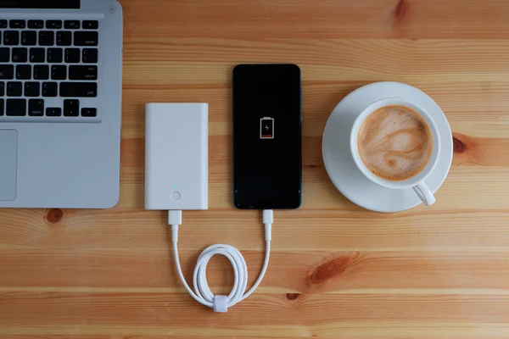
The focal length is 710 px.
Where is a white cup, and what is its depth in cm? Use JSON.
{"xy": [415, 179], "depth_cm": 72.7}
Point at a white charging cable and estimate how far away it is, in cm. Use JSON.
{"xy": [233, 258], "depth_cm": 77.8}
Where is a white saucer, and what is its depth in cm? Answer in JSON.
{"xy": [346, 162], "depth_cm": 76.7}
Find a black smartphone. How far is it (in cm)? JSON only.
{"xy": [267, 136], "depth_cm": 78.8}
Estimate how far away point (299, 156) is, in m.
0.788
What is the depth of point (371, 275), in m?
0.791
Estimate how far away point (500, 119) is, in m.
0.799
